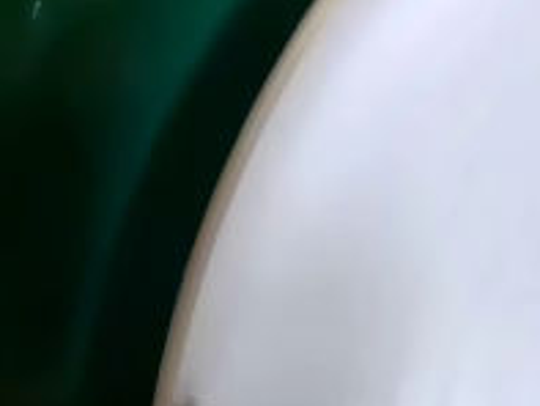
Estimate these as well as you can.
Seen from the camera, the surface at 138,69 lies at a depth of 9.2 cm.
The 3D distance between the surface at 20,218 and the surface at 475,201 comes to 4.9 cm.
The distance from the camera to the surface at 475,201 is 10.1 cm.
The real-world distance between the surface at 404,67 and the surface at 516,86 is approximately 1.4 cm.
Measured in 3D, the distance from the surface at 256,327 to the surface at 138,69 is 2.9 cm.
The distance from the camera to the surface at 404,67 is 9.5 cm.
